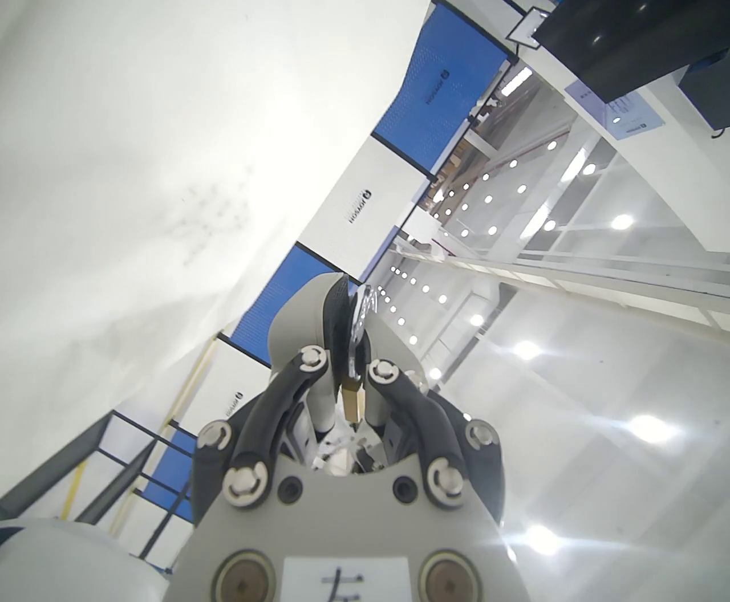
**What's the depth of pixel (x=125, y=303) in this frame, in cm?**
About 17.2 cm

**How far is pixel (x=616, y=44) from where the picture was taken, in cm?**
About 146.1 cm

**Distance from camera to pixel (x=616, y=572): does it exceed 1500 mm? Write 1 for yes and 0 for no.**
1

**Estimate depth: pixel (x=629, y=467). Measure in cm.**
About 329.4 cm

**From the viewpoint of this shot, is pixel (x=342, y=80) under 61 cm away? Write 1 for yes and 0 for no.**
1

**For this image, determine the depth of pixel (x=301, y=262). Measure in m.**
About 3.228 m

